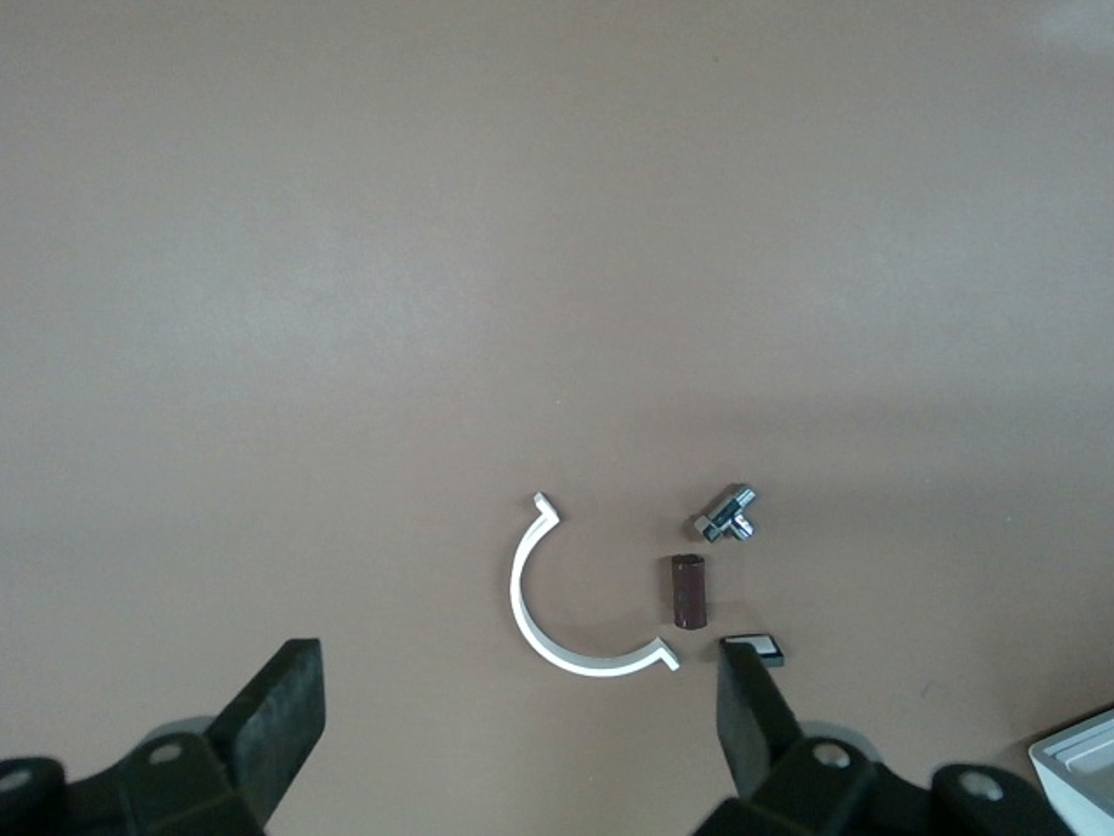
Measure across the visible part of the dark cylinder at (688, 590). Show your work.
Real span ≈ 6.8 cm
Endpoints: (687, 554), (690, 629)
Span in the image = √((690 - 687)² + (629 - 554)²) = 75 px
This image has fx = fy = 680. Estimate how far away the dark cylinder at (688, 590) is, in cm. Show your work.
Distance from the camera = focal length · real span / span in the image = 680 · 6.8 / 75 = 61.7 cm
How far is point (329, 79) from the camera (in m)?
0.565
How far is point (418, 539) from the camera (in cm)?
60.9
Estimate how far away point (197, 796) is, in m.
0.093
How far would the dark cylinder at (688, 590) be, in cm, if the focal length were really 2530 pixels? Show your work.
Distance from the camera = focal length · real span / span in the image = 2530 · 6.8 / 75 = 229.4 cm
